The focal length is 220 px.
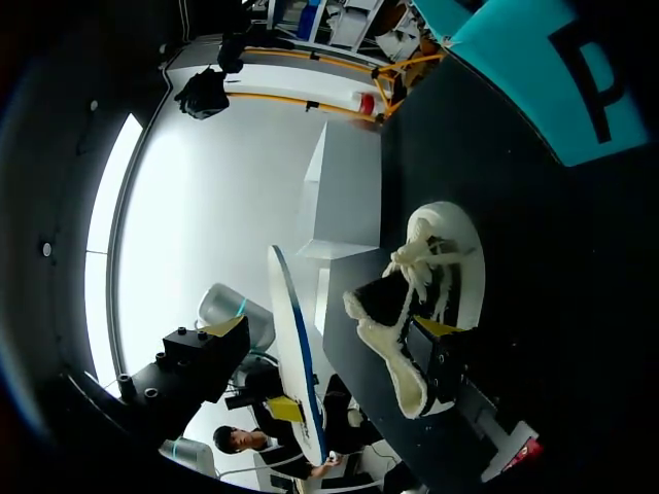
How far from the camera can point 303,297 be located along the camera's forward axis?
1690mm

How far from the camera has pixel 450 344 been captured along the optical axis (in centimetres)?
7.0

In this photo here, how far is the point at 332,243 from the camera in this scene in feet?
1.437

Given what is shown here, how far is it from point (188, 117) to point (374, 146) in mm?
2165

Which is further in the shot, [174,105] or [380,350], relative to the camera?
[174,105]

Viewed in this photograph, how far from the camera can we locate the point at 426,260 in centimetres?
19.2

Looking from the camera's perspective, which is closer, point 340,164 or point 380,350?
point 380,350

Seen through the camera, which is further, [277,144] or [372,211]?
[277,144]

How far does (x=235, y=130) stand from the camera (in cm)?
167.9

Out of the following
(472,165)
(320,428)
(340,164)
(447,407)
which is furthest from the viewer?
(340,164)

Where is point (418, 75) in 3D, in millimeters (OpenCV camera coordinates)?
(774, -1489, 1366)

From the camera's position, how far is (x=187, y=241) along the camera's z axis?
4.924 feet

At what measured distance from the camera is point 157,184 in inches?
57.17

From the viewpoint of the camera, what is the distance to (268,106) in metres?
1.785

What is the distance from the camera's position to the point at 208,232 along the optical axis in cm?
155.1

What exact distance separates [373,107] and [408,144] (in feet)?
6.457

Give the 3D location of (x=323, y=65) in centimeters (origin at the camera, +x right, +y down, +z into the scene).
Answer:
(-7.0, -182.2, 165.4)

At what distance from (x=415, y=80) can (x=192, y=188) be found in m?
2.188

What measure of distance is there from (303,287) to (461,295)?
158.5 cm

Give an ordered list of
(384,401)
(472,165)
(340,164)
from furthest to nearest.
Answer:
(340,164) → (384,401) → (472,165)

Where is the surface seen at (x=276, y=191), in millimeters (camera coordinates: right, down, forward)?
(-445, -432, 1715)

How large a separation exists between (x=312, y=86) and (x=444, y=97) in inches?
85.94

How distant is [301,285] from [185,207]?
46.56 inches
